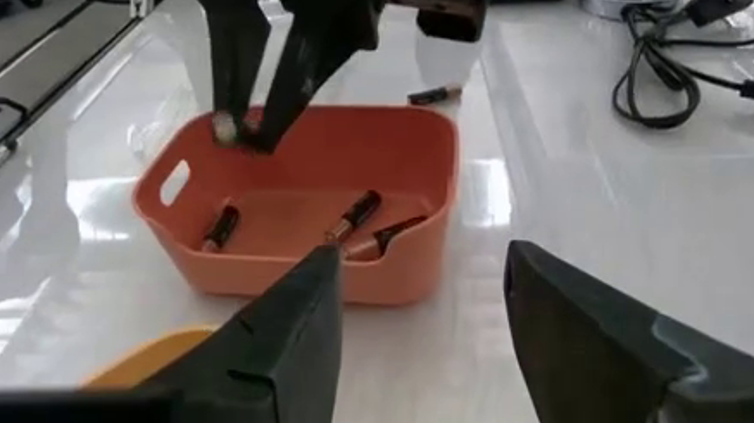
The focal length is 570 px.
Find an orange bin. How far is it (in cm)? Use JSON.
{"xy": [356, 149], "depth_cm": 32.4}
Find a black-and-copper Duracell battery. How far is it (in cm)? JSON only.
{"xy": [368, 202], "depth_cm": 31.7}
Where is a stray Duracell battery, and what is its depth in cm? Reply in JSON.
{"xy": [444, 94], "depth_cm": 42.7}
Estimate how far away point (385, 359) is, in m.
0.251
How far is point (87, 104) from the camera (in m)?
0.477
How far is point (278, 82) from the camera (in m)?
0.225
